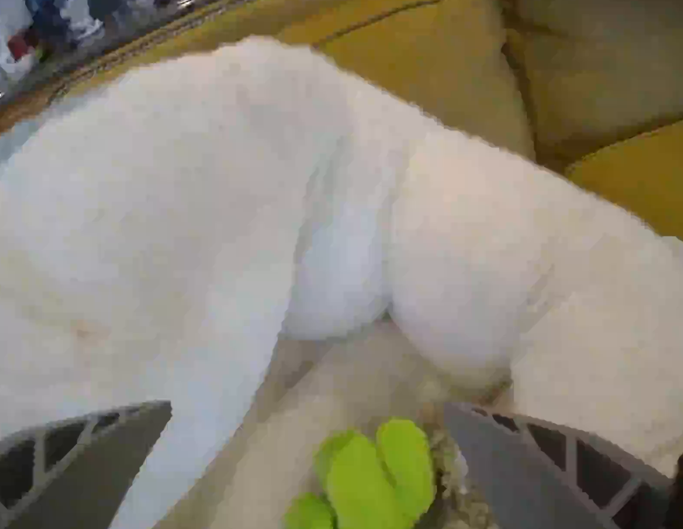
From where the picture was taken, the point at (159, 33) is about 25.5 inches away.
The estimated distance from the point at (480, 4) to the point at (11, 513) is 25.8 inches.
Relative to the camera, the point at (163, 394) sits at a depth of 6.7 inches.
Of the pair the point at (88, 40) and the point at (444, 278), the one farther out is the point at (88, 40).
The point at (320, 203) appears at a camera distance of 10.2 inches.
